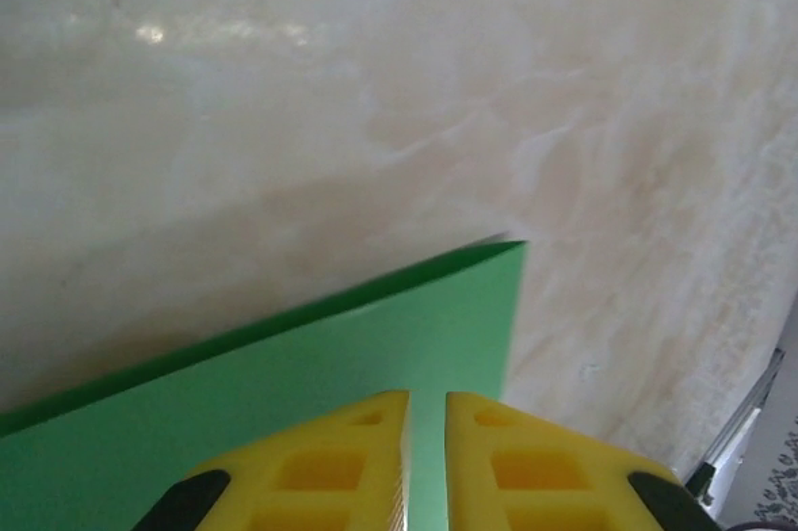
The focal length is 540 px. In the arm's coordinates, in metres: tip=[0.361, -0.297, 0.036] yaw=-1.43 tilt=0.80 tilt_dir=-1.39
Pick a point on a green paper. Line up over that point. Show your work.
Green paper: pixel (91, 454)
Spot straight below the gripper: (374, 377)
Error right in the picture ≈ -0.046 m
Error up in the picture ≈ 0.014 m (measured in the arm's xy plane; from this camera angle, the point appears below the landing spot)
Picture right, in the arm's axes = (cos(yaw), sin(yaw)) = (cos(-1.43), sin(-1.43)) = (0.140, -0.990)
Picture up, in the arm's axes = (-sin(yaw), cos(yaw)) = (0.990, 0.140)
Move = error right × picture right + error up × picture up = -0.046 × (0.140, -0.990) + 0.014 × (0.990, 0.140) = (0.007, 0.048) m
New position = tip + move = (0.361, -0.297) + (0.007, 0.048) = (0.368, -0.249) m
Length of the move = √(0.007² + 0.048²) = 0.049 m
Lined up before the move (within 0.02 m)? 0.049 ≥ 0.02, so no
